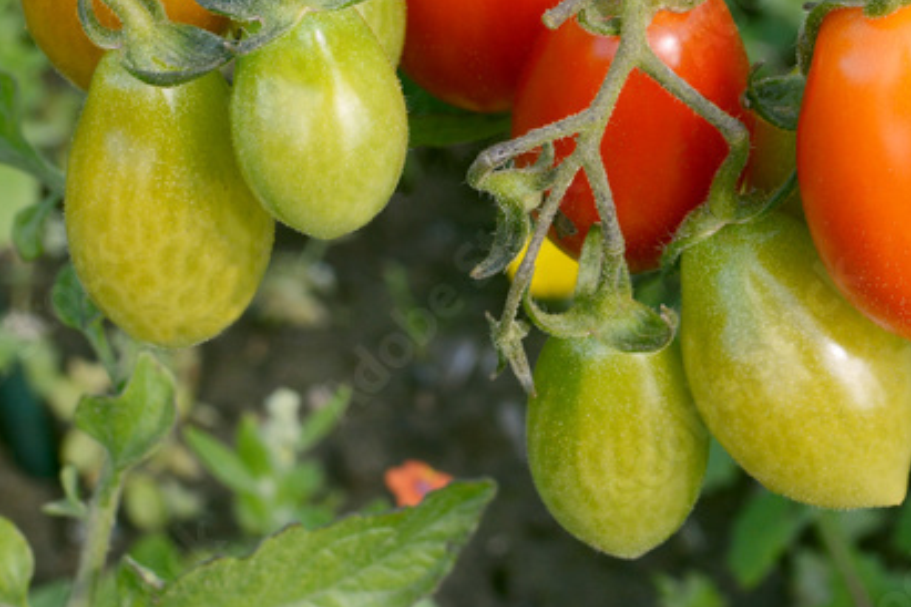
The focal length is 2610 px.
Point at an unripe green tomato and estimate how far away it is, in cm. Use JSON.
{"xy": [796, 368], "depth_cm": 31.1}
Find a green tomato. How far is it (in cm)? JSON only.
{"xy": [162, 209], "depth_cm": 31.5}
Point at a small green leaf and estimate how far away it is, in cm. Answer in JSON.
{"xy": [313, 592], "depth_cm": 38.2}
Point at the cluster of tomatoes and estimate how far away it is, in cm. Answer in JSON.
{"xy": [752, 278], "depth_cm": 31.4}
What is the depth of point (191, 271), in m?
0.320
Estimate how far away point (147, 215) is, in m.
0.315
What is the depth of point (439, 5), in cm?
33.4
